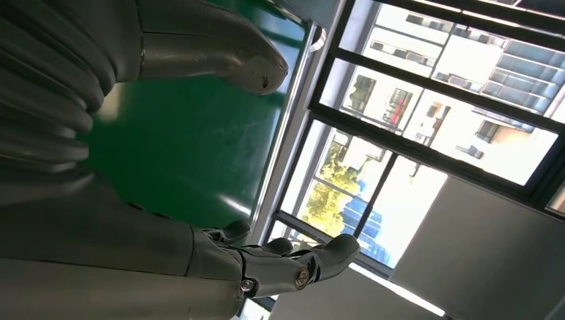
Prompt: How far does the camera sit from pixel [505, 219]? Report lengths in meters.
Response: 2.59 m

Prompt: Tell me the distance from the viewpoint to pixel [426, 157]. Report lengths in meters.
Response: 2.82 m

Prompt: Say the depth of pixel [492, 240]. Report lengths in meters.
Response: 2.65 m

Prompt: Is pixel [420, 240] less than 1 m away from where the picture was taken?
Response: no

Prompt: Estimate depth: pixel [458, 221]. Report lengths in meters.
Response: 2.75 m

Prompt: the depth at pixel [452, 166]? Report lengths in meters.
Response: 2.73 m

Prompt: Depth to pixel [460, 272], please. Report lengths in meters.
Response: 2.80 m

